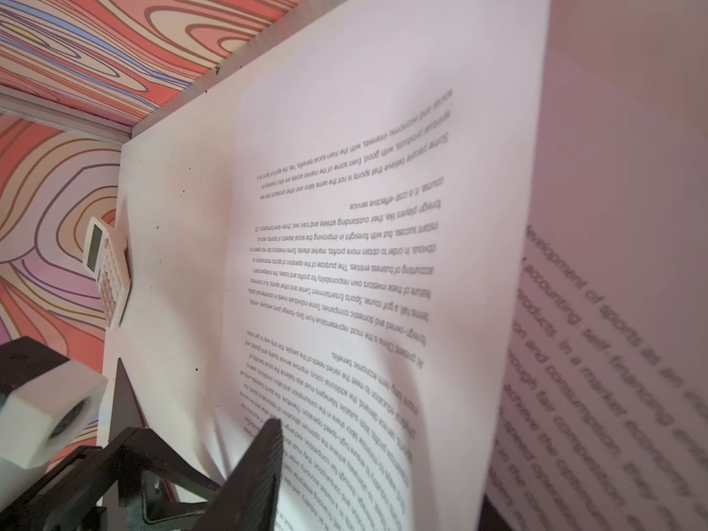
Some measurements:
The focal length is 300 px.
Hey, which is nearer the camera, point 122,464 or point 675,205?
point 675,205
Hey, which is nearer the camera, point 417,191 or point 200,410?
point 417,191
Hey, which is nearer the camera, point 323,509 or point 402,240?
point 402,240
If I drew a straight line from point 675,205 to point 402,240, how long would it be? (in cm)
7.2
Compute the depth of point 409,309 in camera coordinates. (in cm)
11.5
